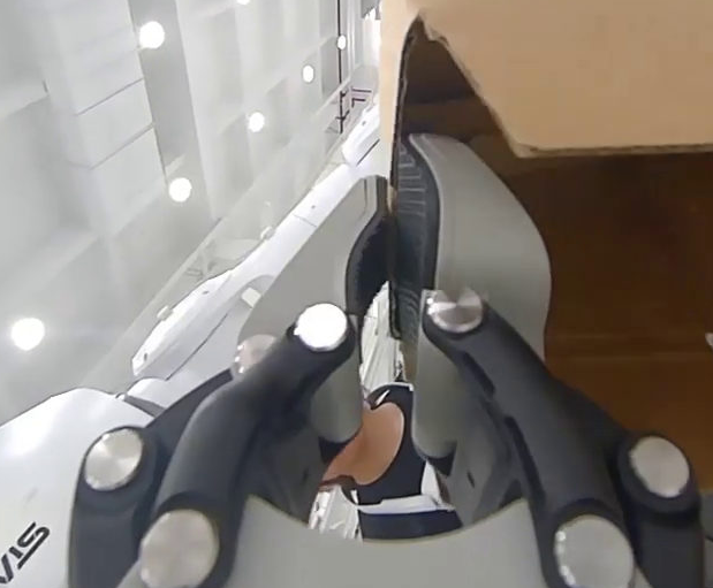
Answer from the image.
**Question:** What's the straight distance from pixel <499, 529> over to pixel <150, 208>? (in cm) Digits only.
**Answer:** 517.8

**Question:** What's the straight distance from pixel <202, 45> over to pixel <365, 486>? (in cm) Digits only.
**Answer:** 476.2

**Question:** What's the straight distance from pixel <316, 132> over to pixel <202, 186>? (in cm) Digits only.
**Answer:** 181.8

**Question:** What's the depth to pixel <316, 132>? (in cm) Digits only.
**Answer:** 648.7

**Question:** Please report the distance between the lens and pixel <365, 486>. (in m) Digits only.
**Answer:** 0.902

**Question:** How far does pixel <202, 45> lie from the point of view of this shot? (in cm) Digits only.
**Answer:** 469.7

